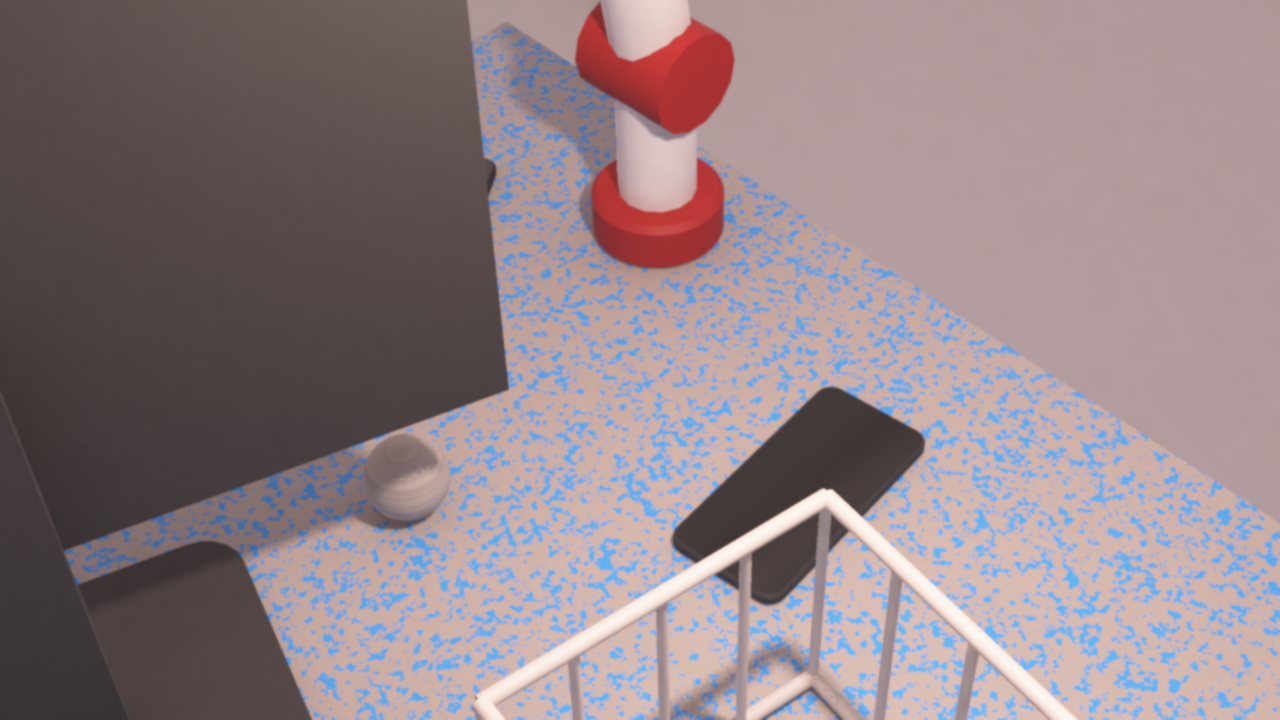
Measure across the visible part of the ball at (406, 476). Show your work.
Actual size ≈ 4.7 cm
Endpoints: (363, 476), (450, 476)
Size in pixels = 450 - 363 = 87 px
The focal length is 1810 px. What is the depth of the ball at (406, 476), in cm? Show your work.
Depth = focal length × actual size / size in pixels = 1810 × 4.7 / 87 = 97.8 cm
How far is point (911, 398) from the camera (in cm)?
107.0
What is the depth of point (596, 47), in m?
1.075
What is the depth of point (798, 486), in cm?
101.3
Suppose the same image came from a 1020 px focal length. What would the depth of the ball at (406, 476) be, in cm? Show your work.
Depth = focal length × actual size / size in pixels = 1020 × 4.7 / 87 = 55.1 cm
